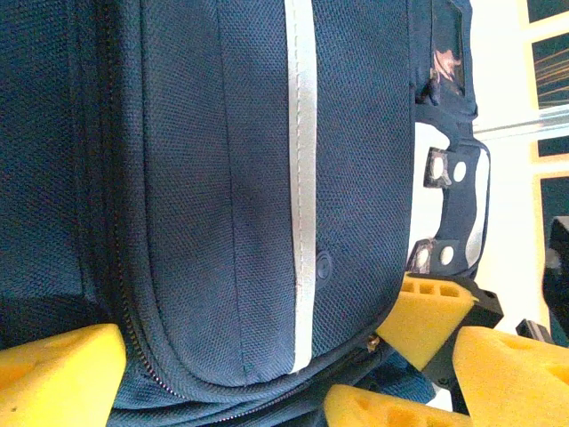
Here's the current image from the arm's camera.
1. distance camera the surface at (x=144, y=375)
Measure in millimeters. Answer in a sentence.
The range from the camera to the surface at (x=144, y=375) is 97 millimeters.
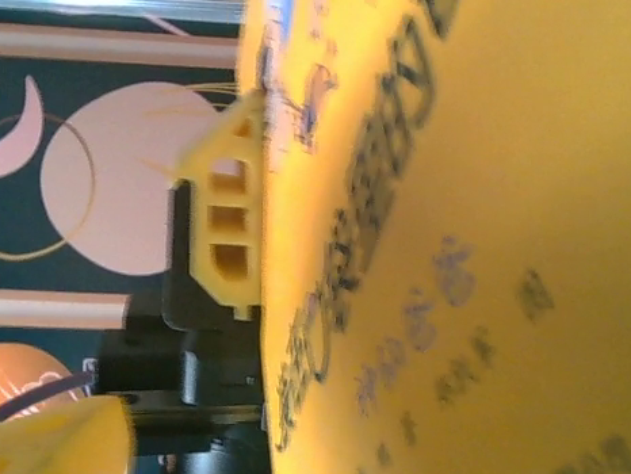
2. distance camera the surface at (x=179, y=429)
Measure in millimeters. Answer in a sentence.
The range from the camera to the surface at (x=179, y=429) is 148 millimeters.
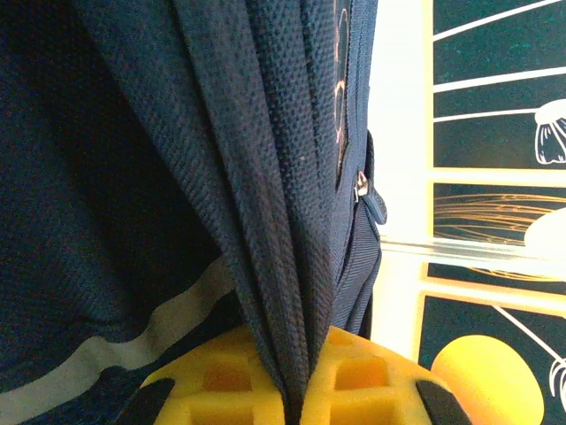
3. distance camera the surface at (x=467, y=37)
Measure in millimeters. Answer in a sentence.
The range from the camera to the surface at (x=467, y=37) is 373 millimeters.
